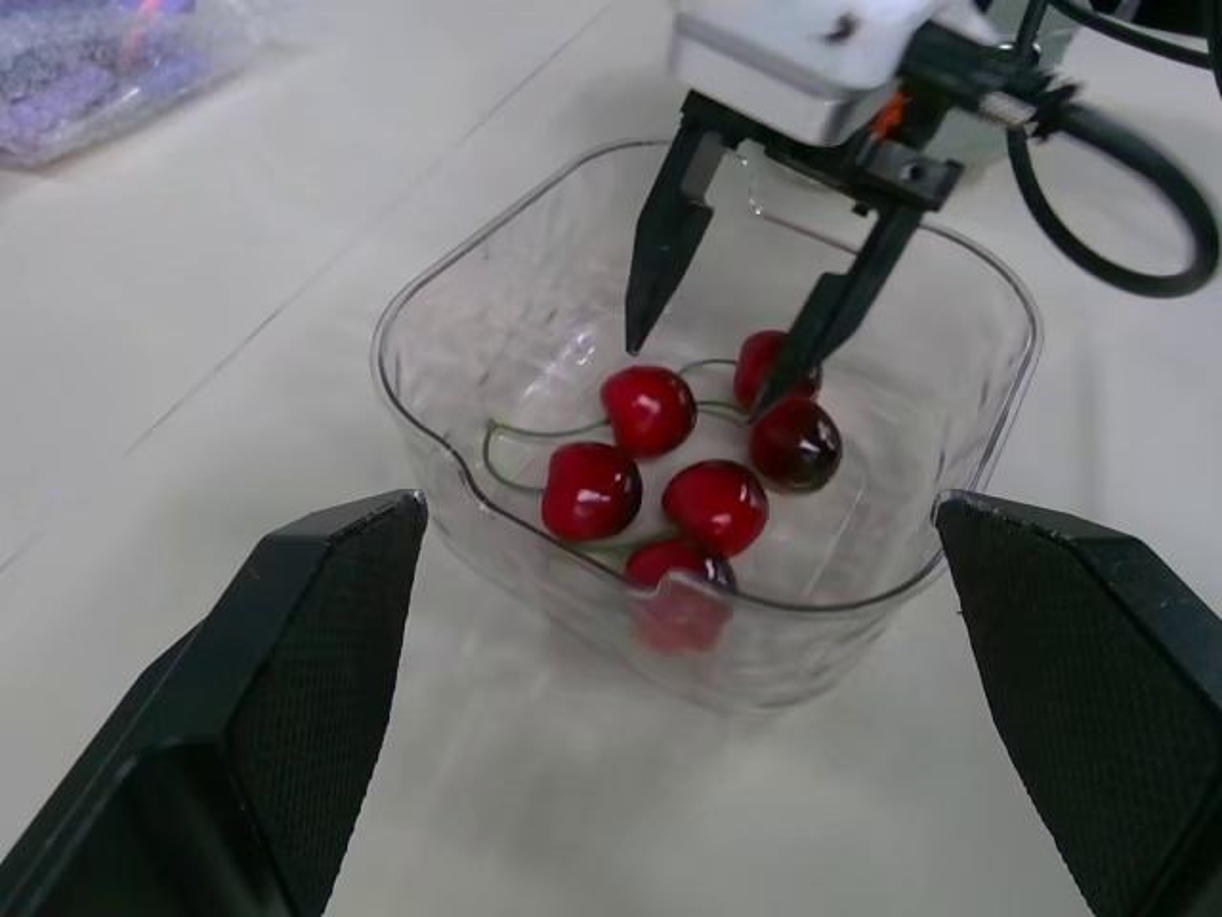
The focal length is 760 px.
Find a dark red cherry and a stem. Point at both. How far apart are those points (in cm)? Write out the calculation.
Dark red cherry: at (592, 495), depth: about 23.4 cm
Stem: at (493, 428), depth: about 26.3 cm
Difference across the image: about 4.1 cm
Depth difference = 26.3 - 23.4 = 2.9 cm
Distance = sqrt(difference across the image^2 + depth difference^2) = sqrt(4.1^2 + 2.9^2) = 5.0 cm
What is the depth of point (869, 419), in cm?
27.1
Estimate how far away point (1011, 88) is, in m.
0.145
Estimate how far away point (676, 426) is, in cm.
25.6
